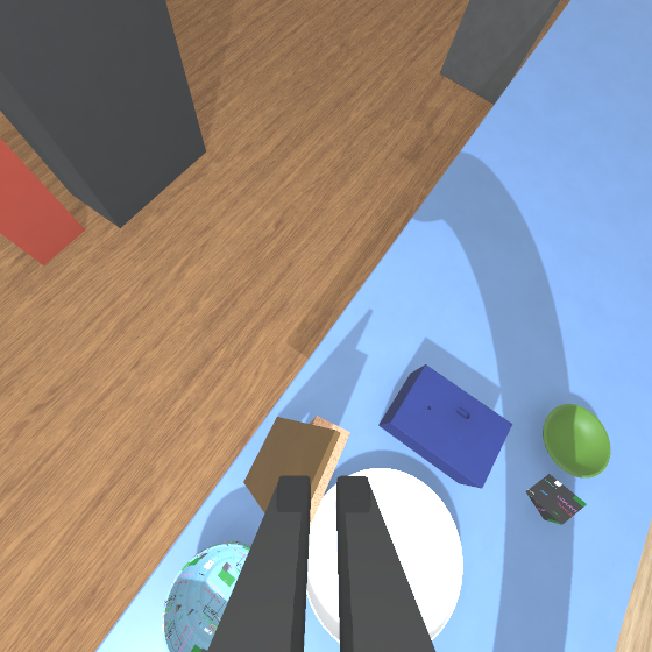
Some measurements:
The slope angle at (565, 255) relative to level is 0 deg.
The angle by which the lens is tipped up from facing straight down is 20 deg.
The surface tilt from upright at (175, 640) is 8 deg.
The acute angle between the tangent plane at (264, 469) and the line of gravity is 17 deg.
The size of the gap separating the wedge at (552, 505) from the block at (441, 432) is 8 cm.
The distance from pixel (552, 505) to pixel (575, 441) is 10 cm.
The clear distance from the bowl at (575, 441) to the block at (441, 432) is 7 cm.
